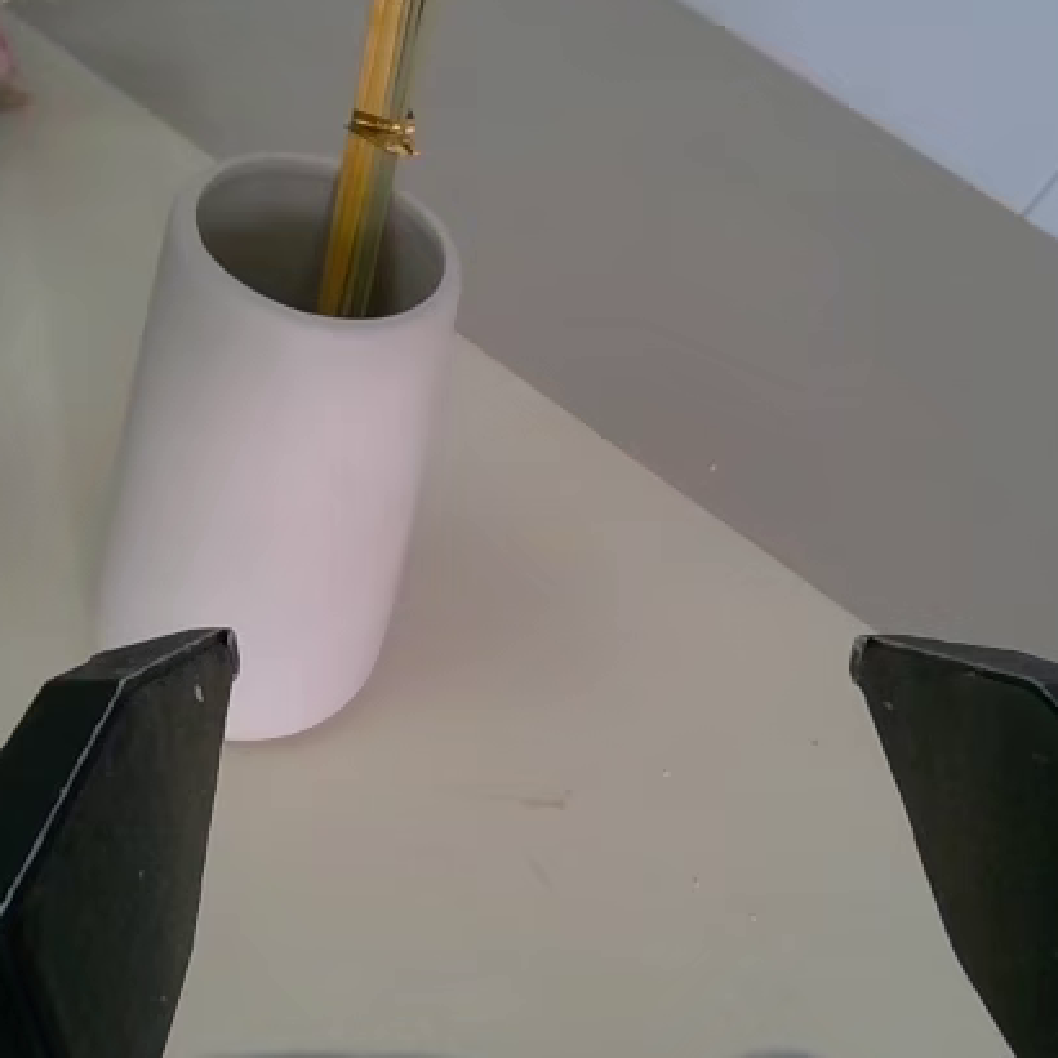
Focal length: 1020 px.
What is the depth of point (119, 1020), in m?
0.071
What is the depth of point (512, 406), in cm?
40.8
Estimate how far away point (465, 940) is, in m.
0.273
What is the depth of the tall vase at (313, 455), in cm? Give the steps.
True span: about 6.7 cm
Opposite edges: (127, 415), (419, 479)
Span in pixels = sqrt((419 - 127)^2 + (479 - 415)^2) = 299 px
Depth = focal length * true span / span in pixels = 1020 * 6.7 / 299 = 22.9 cm
